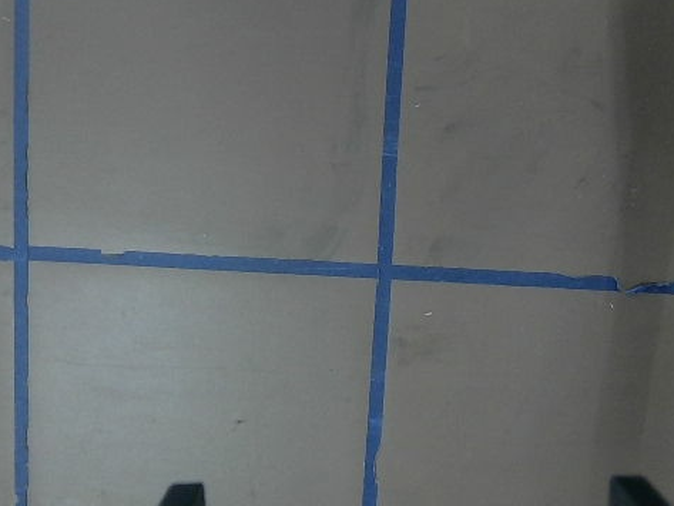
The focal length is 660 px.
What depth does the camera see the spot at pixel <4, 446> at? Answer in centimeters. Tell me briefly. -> About 47.0 cm.
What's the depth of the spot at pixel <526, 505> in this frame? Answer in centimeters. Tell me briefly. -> Roughly 45.1 cm from the viewpoint.
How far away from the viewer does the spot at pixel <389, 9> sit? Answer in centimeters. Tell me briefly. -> Close to 41.6 cm.
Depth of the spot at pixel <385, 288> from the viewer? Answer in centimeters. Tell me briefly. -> Looks like 43.9 cm.
